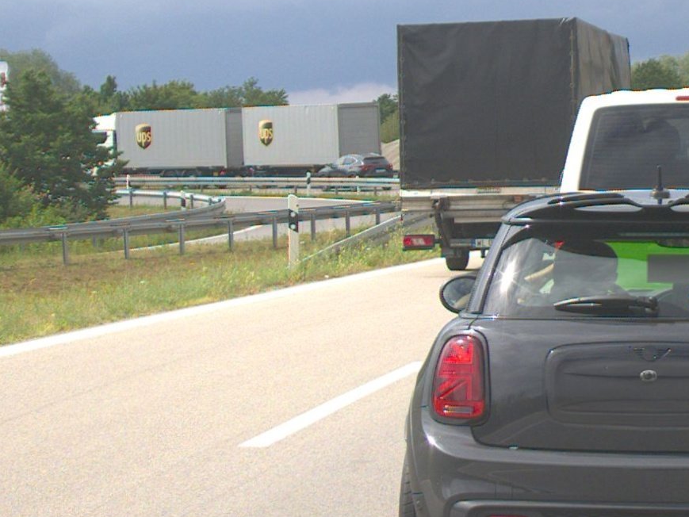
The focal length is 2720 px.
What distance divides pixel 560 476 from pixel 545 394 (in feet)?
0.94

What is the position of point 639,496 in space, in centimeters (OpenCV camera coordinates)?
(94, 76, 867)

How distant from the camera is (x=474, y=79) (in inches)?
1346

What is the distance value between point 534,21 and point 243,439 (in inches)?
772

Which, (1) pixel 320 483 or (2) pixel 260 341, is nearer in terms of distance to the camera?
(1) pixel 320 483

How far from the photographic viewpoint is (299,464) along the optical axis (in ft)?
45.0

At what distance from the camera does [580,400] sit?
8740 millimetres

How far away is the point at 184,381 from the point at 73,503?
6856 millimetres

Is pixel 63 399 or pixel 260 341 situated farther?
pixel 260 341

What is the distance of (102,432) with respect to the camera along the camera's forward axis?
15.5m

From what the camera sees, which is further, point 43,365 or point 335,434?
point 43,365

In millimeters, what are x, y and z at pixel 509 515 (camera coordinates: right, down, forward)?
(530, 817, 8723)

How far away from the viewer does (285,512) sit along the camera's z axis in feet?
39.1

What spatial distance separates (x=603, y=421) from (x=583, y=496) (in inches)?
11.5

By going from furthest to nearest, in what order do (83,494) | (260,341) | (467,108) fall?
1. (467,108)
2. (260,341)
3. (83,494)

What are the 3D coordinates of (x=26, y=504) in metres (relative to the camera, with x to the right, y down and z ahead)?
(-1.43, 1.10, 12.26)

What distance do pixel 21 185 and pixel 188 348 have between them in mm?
58141

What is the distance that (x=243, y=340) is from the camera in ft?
76.1

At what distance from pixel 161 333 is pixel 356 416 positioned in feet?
27.7

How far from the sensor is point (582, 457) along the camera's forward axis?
8.77 meters

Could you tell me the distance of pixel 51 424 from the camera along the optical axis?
52.8 feet

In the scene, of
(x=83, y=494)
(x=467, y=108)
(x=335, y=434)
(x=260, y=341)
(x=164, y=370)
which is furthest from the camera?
(x=467, y=108)

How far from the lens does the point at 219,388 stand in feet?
60.6
